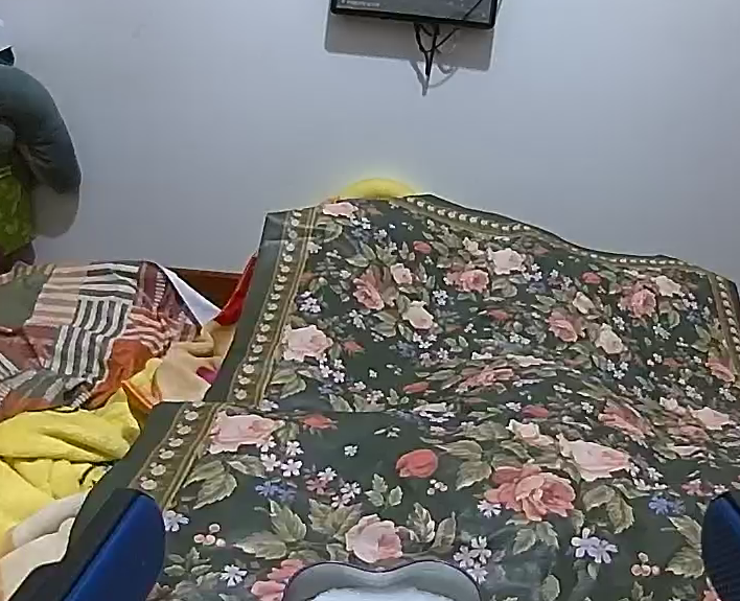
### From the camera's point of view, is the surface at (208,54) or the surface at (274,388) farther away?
the surface at (208,54)

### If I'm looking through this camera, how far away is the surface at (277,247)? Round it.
approximately 0.8 m

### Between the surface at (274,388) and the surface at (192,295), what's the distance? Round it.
approximately 0.5 m

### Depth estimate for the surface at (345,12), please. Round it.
approximately 1.5 m

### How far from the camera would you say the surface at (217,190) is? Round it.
approximately 1.7 m

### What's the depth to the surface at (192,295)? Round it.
approximately 1.1 m

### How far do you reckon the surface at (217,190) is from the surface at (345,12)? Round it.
approximately 0.6 m

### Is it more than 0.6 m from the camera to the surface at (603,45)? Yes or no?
yes

